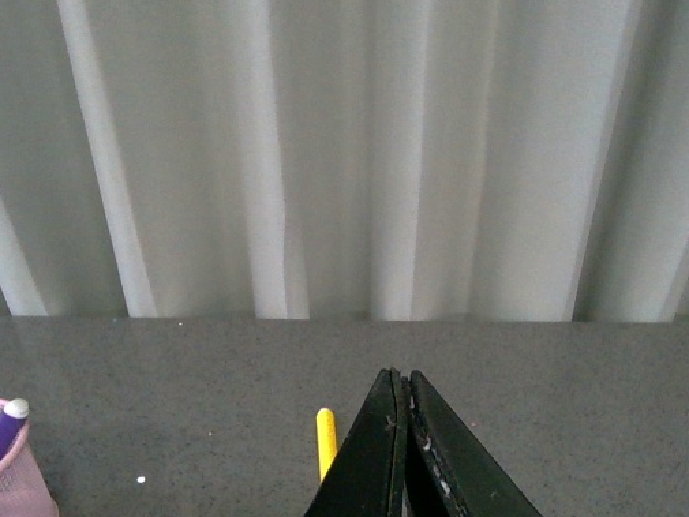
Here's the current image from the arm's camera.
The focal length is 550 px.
Is the point at (424, 102) nearer to the camera than the point at (70, 272), or the other way round?
The point at (424, 102).
Is the point at (442, 113) nearer to the camera than the point at (98, 266), or the other way round?
The point at (442, 113).
Is the point at (130, 465) nearer to the camera than the point at (178, 178), or the other way round?
The point at (130, 465).
i need the depth for the point at (216, 433)
0.481 m.
